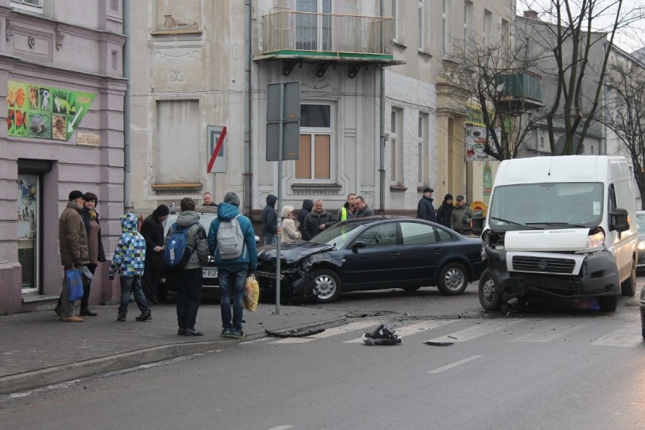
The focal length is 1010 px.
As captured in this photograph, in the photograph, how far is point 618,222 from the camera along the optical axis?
52.9ft

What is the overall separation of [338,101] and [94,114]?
36.1 feet

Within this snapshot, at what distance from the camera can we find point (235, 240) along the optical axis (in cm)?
1295

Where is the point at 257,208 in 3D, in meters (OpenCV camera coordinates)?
(-1.72, -0.16, 26.47)

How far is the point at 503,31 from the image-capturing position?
128 ft

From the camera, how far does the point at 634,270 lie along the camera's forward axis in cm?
1881

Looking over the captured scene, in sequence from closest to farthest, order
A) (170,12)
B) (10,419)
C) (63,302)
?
(10,419) < (63,302) < (170,12)

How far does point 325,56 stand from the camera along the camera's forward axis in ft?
86.6

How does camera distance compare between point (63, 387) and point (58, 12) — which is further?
point (58, 12)

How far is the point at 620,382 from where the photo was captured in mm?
9484

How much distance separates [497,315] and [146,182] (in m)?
13.5

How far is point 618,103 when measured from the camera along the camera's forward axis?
164ft

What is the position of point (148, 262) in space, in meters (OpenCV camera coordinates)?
(-2.97, 0.80, 17.17)

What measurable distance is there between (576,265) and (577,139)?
36476 mm

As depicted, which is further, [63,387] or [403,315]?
[403,315]

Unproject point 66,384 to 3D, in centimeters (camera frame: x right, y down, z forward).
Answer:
(-256, 169, 1011)

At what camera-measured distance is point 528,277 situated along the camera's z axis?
15.6 meters

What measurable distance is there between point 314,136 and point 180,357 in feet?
52.1

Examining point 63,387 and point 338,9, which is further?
point 338,9

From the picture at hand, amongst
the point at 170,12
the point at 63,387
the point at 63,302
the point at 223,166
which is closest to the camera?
the point at 63,387

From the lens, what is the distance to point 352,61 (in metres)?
26.8

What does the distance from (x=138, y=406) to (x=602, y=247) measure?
30.0 feet

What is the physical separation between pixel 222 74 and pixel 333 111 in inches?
126
